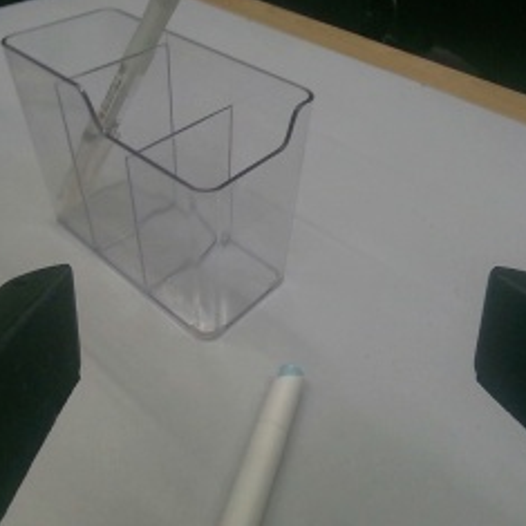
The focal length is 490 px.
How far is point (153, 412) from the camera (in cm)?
19.8
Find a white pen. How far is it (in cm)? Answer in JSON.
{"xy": [249, 475], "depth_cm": 17.1}
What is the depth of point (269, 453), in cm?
17.7
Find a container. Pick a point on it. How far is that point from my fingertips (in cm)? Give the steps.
Where the fingertips would meet: at (262, 285), depth ≈ 11.2 cm
Container: at (180, 204), depth ≈ 17.2 cm
Ahead = object depth - fingertip depth = 17.2 - 11.2 = 6.0 cm
Right of the fingertips ≈ -2.4 cm
Down from the fingertips ≈ -2.5 cm
Distance = sqrt(ahead^2 + right^2 + down^2) = sqrt(6.0^2 + (-2.4)^2 + (-2.5)^2) = 6.9 cm
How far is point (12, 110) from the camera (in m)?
0.36
